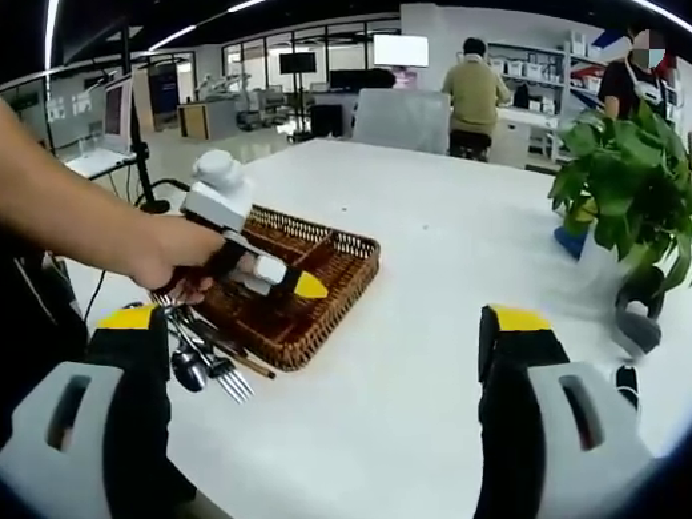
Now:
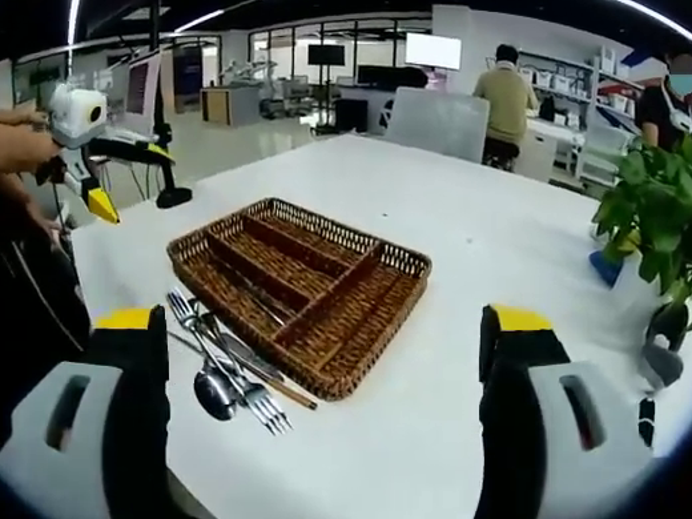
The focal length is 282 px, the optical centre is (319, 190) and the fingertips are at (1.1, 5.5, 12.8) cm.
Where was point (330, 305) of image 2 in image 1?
[288, 289]
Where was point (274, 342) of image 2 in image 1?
[240, 323]
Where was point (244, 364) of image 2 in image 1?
[214, 342]
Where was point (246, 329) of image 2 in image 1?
[216, 313]
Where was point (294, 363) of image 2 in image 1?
[257, 340]
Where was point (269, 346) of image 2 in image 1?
[235, 326]
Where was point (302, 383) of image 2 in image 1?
[263, 357]
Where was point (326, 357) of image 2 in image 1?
[285, 333]
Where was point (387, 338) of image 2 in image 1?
[338, 314]
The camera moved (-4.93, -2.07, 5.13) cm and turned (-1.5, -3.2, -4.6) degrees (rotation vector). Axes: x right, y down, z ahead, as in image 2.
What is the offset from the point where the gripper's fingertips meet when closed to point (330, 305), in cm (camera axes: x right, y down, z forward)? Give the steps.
In image 1: (288, 289)
Lens distortion: too large to triangulate
Depth by eye ≈ 35.4 cm
Right of the camera ≈ 1.5 cm
Down from the camera ≈ 15.4 cm
From the fingertips = (right, down, depth) − fingertips = (1.5, 15.4, 35.4) − (1.1, 5.5, 12.8) = (0.4, 9.9, 22.6) cm
Between the fingers? no
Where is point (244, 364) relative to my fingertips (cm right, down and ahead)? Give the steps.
In image 1: (214, 342)
Lens distortion: too large to triangulate
Depth by eye ≈ 27.7 cm
Right of the camera ≈ -8.8 cm
Down from the camera ≈ 20.5 cm
From the fingertips = (right, down, depth) − fingertips = (-8.8, 20.5, 27.7) − (1.1, 5.5, 12.8) = (-9.9, 15.0, 14.9) cm
Between the fingers? no
